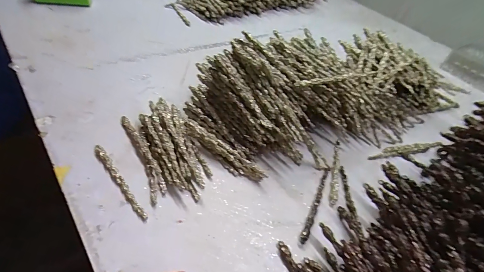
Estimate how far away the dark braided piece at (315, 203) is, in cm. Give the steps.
Edges: (329, 169), (301, 244)
Actual span ≈ 12.6 cm
Apparent span = √((329 − 301)² + (244 − 169)²) = 80 px
Focal length ≈ 280 px
Distance from the camera = focal length × actual span / apparent span = 280 × 12.6 / 80 = 44.1 cm
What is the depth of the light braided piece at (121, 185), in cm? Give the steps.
Edges: (95, 145), (146, 220)
Actual span ≈ 13.3 cm
Apparent span = √((146 − 95)² + (220 − 145)²) = 91 px
Distance from the camera = focal length × actual span / apparent span = 280 × 13.3 / 91 = 40.9 cm
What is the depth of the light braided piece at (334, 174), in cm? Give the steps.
Edges: (338, 140), (332, 207)
Actual span ≈ 11.7 cm
Apparent span = √((338 − 332)² + (207 − 140)²) = 67 px
Distance from the camera = focal length × actual span / apparent span = 280 × 11.7 / 67 = 48.9 cm
